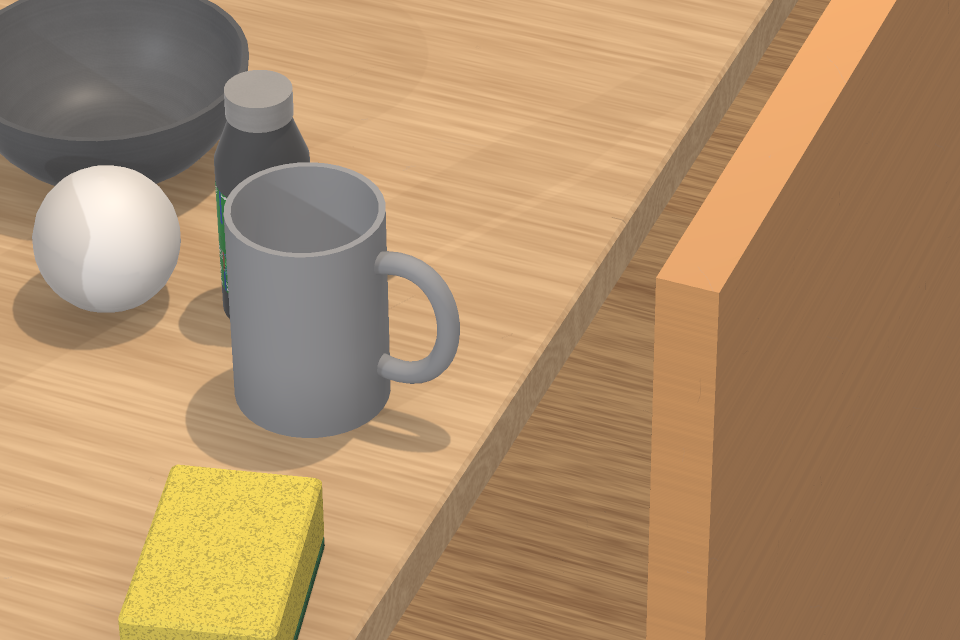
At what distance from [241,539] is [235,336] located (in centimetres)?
13.1

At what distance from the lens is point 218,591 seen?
146.8 cm

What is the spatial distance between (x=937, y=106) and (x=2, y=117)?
596mm

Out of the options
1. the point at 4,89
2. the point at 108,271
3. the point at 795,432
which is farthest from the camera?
the point at 4,89

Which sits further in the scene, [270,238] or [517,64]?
[517,64]

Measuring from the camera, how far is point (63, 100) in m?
1.794

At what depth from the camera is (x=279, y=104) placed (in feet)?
5.246

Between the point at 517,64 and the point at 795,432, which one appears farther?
the point at 517,64

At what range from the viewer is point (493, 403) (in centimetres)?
162.1

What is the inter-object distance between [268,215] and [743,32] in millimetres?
351

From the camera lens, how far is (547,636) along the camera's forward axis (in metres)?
2.781

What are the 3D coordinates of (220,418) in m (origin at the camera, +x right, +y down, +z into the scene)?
(-0.114, 0.043, 1.614)

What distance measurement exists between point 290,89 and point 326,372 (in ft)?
0.416

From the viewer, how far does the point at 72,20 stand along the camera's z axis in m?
1.796

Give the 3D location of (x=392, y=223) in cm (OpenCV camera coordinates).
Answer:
(-4.1, -4.5, 172.8)

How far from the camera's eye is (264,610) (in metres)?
1.459

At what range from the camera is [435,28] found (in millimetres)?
1860
